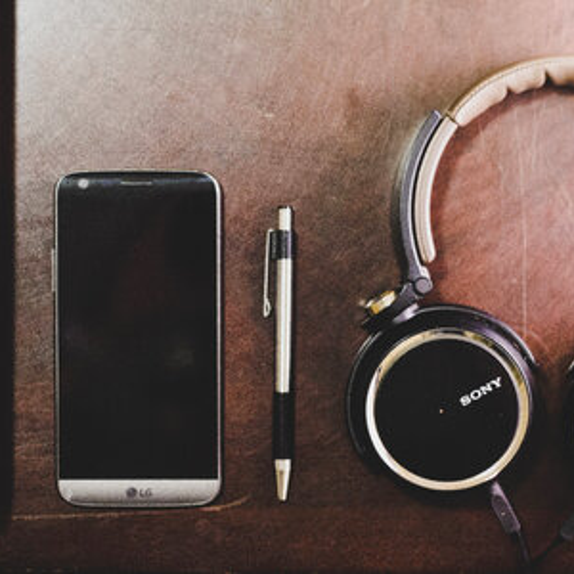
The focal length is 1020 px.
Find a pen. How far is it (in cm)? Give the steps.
Location: (284, 343)
Edge pixels: (280, 209), (284, 500)
Apparent size = sqrt((284 - 280)**2 + (500 - 209)**2) = 291 px
True size ~ 12.9 cm
Distance = focal length * true size / apparent size = 1020 * 12.9 / 291 = 45.2 cm
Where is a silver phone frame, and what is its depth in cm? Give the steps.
Location: (144, 485)
Edge pixels: (136, 504), (159, 171)
Apparent size = sqrt((159 - 136)**2 + (504 - 171)**2) = 334 px
True size ~ 15.0 cm
Distance = focal length * true size / apparent size = 1020 * 15.0 / 334 = 45.8 cm
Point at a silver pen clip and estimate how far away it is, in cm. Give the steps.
Location: (266, 276)
Edge pixels: (266, 316), (268, 230)
Apparent size = sqrt((268 - 266)**2 + (316 - 230)**2) = 86 px
True size ~ 3.9 cm
Distance = focal length * true size / apparent size = 1020 * 3.9 / 86 = 46.3 cm
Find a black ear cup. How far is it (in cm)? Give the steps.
Location: (442, 398)
Edge pixels: (353, 437), (532, 360)
Apparent size = sqrt((532 - 353)**2 + (437 - 360)**2) = 195 px
True size ~ 8.4 cm
Distance = focal length * true size / apparent size = 1020 * 8.4 / 195 = 43.9 cm
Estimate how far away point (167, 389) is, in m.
0.459
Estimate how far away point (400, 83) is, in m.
0.464
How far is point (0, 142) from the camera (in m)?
0.463
